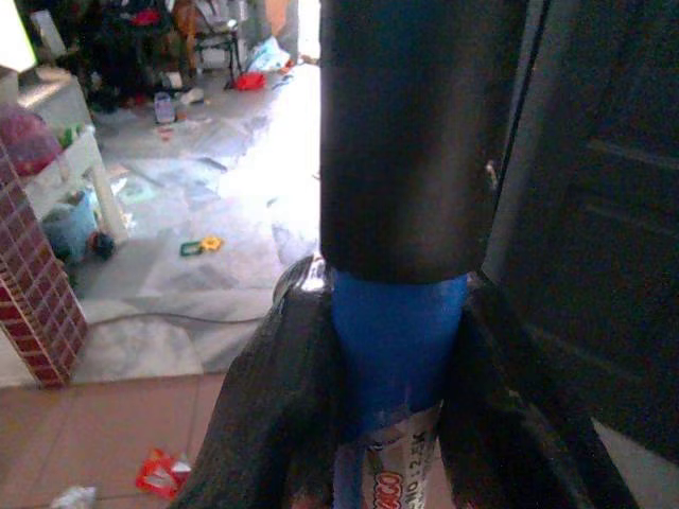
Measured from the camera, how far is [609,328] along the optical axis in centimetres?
88.3

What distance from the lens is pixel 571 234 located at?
0.855 m

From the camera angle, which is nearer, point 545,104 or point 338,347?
point 338,347

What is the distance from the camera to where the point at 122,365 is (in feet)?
3.683

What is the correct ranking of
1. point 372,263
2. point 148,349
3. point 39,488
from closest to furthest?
point 372,263 < point 39,488 < point 148,349

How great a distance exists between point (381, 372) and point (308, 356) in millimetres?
14

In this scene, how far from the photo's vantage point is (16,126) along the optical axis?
105.4 centimetres

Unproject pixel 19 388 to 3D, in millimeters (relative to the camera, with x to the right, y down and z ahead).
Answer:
(-784, 351, 1064)

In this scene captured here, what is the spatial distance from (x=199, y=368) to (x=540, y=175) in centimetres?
92.5

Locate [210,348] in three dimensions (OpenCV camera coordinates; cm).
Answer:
(-34.9, 27.8, 117.6)

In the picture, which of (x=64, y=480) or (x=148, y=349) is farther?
(x=148, y=349)

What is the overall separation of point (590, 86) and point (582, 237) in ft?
0.927

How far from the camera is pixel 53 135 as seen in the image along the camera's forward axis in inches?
46.33

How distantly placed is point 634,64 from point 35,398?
4.622 ft

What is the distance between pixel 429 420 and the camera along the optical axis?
0.254ft

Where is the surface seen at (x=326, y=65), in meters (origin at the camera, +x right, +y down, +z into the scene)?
(-0.002, -0.026, 0.061)

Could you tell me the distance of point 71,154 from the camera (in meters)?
1.230

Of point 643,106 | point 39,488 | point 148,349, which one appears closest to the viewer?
point 643,106

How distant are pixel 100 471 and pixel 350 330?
1079 mm

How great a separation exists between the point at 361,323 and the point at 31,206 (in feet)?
3.754

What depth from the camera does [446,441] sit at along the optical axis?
7.7 centimetres

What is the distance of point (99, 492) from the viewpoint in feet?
2.862
